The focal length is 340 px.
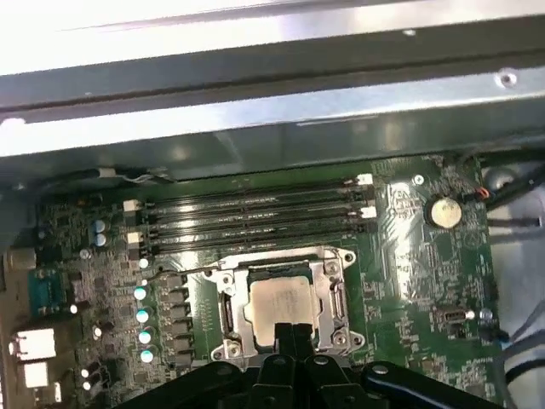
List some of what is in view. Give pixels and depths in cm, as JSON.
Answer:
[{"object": "single cpu", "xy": [281, 302], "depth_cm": 21.8}, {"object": "cpu cover", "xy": [281, 273], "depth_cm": 22.2}]

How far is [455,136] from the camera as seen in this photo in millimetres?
176

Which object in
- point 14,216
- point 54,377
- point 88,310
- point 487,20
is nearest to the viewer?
point 487,20

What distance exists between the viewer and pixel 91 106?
7.8cm

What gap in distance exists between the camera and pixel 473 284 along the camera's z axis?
0.737ft

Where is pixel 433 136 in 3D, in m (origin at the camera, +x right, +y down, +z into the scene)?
(0.083, -0.036, 0.171)

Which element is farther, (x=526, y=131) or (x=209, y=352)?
(x=209, y=352)

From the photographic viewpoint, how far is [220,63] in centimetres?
7.7

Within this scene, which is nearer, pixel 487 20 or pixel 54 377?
pixel 487 20

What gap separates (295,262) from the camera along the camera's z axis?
0.722 feet

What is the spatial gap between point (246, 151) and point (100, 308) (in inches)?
6.11

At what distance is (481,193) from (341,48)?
0.175 metres

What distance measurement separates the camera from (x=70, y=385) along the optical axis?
219 mm

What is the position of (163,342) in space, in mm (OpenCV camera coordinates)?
(-71, 89, 225)

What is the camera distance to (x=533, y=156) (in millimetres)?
239

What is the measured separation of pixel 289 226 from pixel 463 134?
11.3cm

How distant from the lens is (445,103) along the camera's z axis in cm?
7.8

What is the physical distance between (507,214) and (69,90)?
27.4cm
